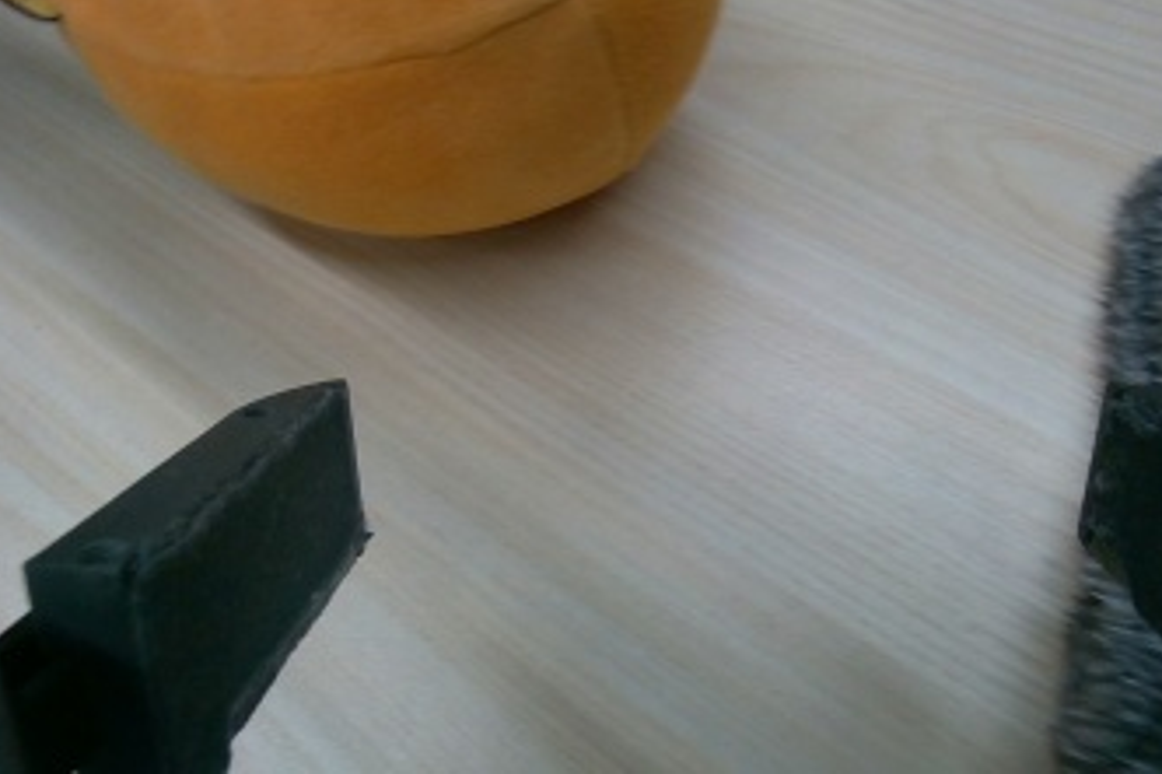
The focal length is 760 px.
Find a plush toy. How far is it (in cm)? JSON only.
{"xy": [414, 82], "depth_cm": 11.7}
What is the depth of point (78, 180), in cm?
18.9
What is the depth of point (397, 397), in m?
0.152
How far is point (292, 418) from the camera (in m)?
0.077
